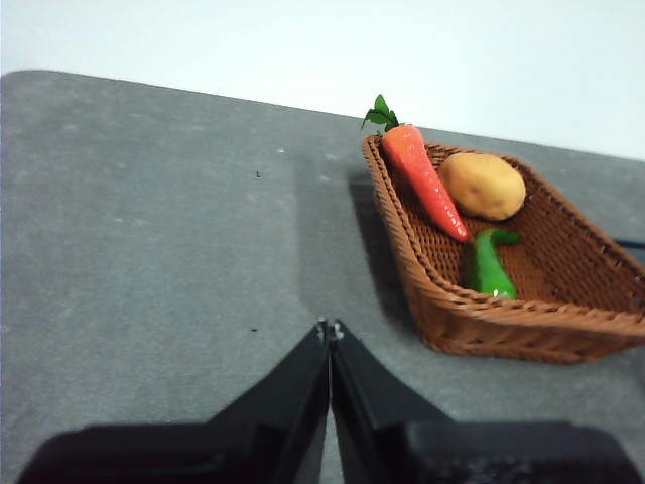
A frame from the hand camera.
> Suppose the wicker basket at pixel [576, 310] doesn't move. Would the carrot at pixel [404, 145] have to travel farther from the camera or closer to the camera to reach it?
closer
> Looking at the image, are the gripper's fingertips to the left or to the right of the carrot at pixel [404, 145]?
left
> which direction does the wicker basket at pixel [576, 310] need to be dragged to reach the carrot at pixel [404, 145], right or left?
left
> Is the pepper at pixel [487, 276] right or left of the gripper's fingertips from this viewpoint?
right
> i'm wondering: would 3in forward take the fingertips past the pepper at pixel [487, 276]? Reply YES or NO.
NO.
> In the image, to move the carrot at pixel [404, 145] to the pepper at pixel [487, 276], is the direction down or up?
down
